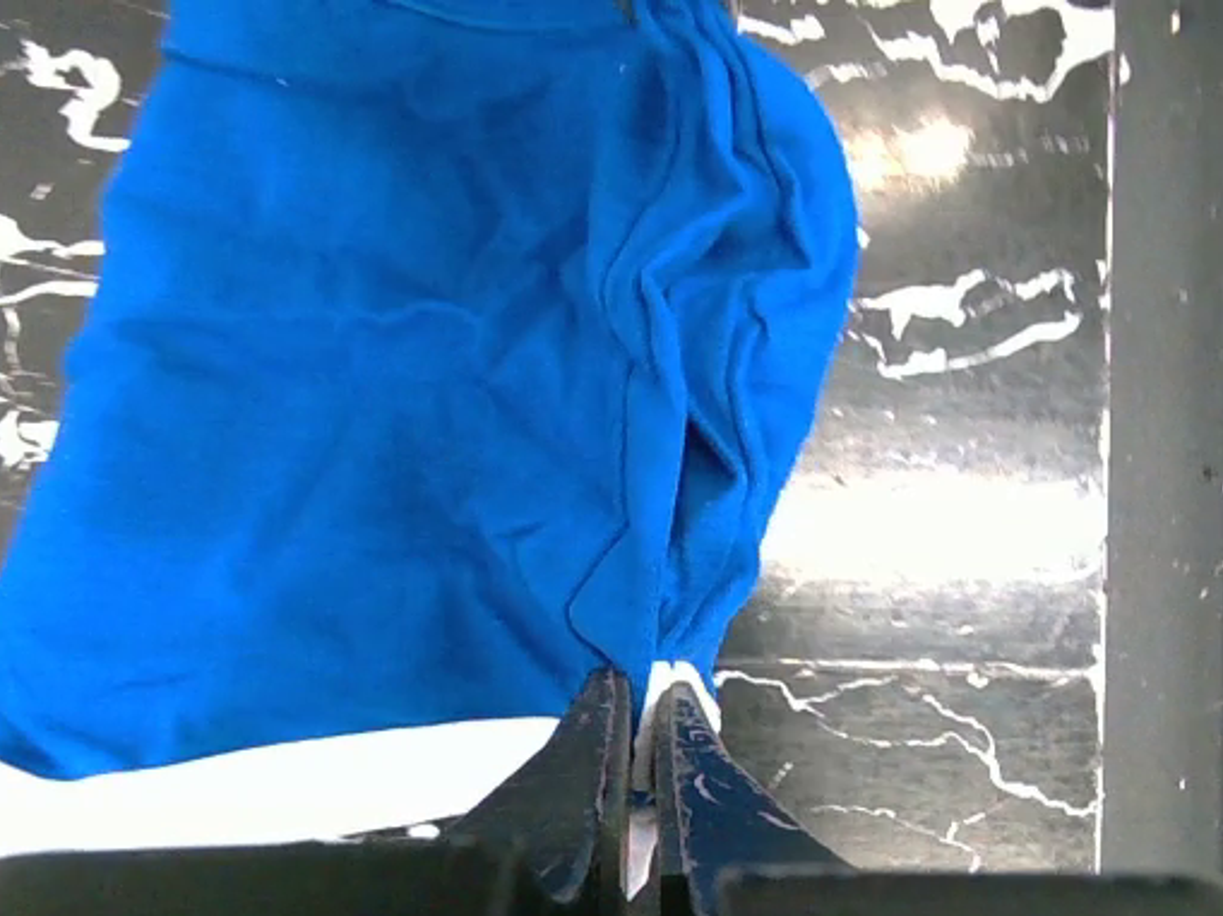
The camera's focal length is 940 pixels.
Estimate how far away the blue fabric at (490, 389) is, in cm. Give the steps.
True span ≈ 15.3 cm
Edges: (68, 389), (818, 389)
Apparent span = 818 - 68 = 750 px
Depth = focal length · true span / apparent span = 940 · 15.3 / 750 = 19.2 cm
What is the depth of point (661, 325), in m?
0.17
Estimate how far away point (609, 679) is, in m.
0.14
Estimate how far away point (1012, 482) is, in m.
0.20
